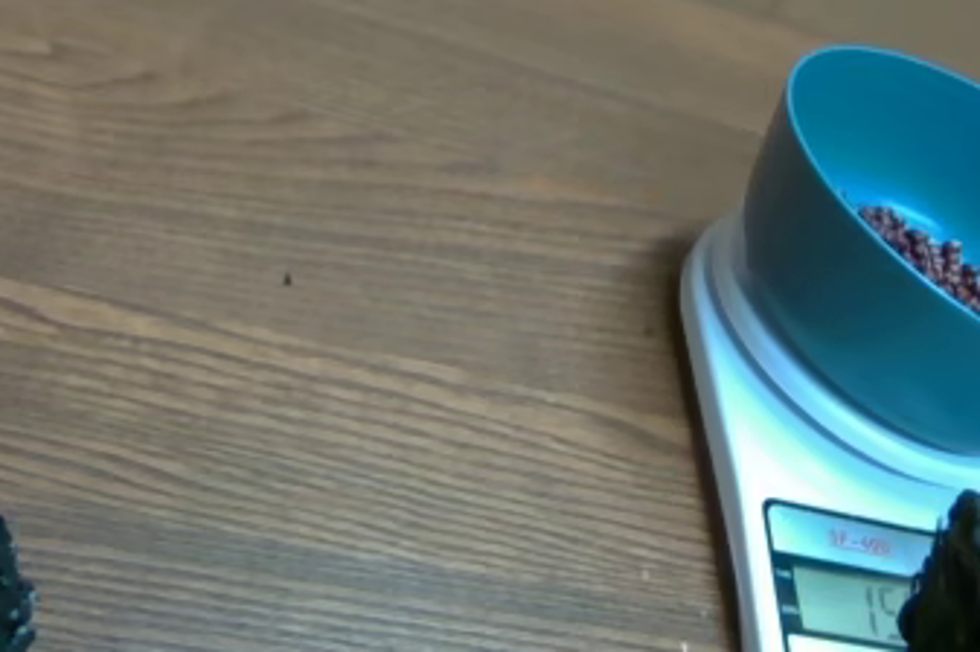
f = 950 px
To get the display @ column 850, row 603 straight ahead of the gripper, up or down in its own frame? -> down
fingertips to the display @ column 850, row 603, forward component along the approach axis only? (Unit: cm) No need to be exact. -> 13 centimeters
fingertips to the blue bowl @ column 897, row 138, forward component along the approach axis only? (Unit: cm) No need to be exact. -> 30 centimeters
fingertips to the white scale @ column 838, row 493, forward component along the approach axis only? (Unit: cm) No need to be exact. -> 17 centimeters
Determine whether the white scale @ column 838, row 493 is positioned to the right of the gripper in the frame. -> yes
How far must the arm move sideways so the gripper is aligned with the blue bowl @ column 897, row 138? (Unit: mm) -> 172 millimeters right
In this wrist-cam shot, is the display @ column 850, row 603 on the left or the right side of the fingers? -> right
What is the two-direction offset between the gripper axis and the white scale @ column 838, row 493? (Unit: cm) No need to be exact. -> 11 centimeters right, 14 centimeters down
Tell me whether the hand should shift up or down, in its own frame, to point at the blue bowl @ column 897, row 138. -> down
